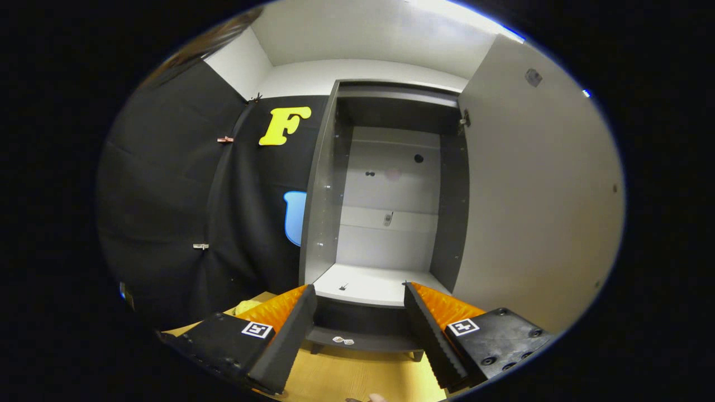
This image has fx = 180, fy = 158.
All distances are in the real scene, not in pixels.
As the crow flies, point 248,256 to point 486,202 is 111.1 cm.
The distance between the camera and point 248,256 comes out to 85.9 cm.
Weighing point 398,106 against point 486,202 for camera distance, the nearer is point 486,202.
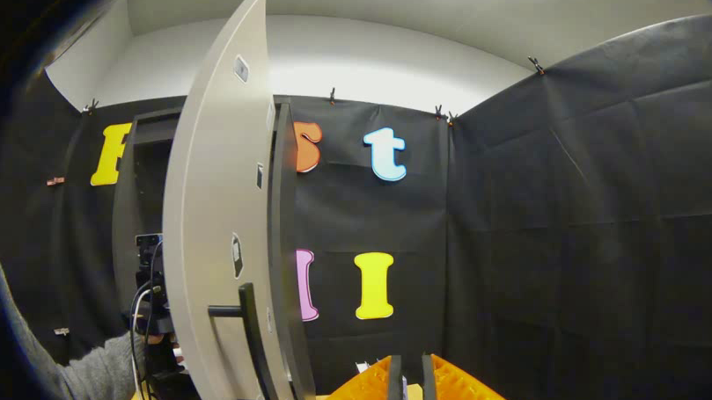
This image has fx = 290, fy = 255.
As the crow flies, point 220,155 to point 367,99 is 124.4 cm.
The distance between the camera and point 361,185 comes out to 120.6 cm.
